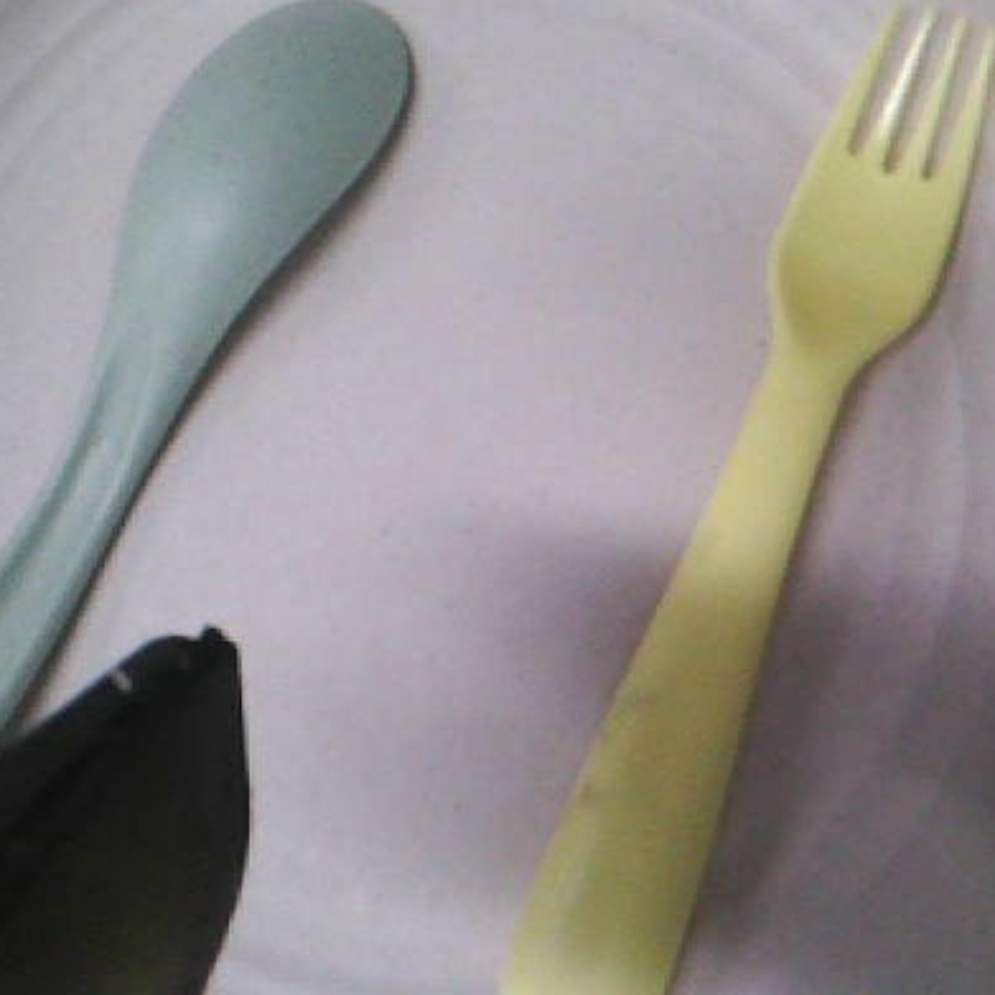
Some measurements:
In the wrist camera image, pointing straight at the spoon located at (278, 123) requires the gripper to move up.
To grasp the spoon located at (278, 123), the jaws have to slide left.
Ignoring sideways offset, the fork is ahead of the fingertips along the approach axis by 95 millimeters.
